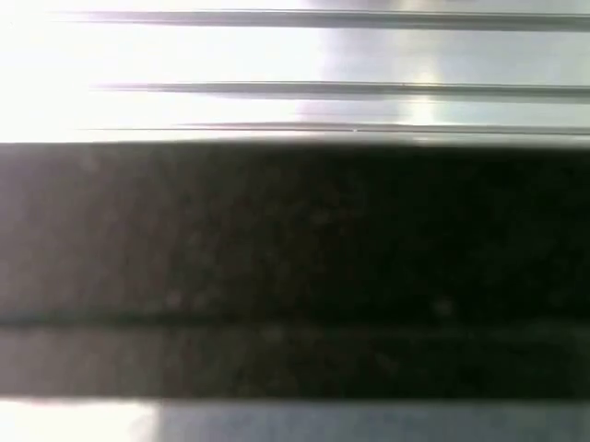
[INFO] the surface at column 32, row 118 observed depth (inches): 8
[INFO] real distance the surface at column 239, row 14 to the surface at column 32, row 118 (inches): 5
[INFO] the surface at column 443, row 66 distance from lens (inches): 8
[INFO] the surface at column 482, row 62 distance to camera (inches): 8
